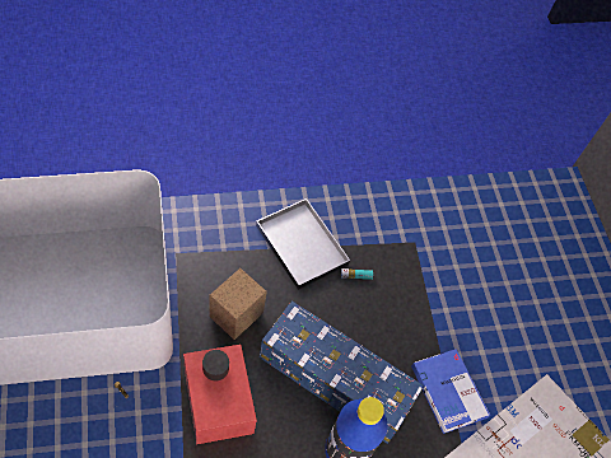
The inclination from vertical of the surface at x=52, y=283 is 90 deg.
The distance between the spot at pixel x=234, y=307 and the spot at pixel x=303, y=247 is 20 centimetres.
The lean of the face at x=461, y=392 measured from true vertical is 90 deg.
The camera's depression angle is 58 deg.
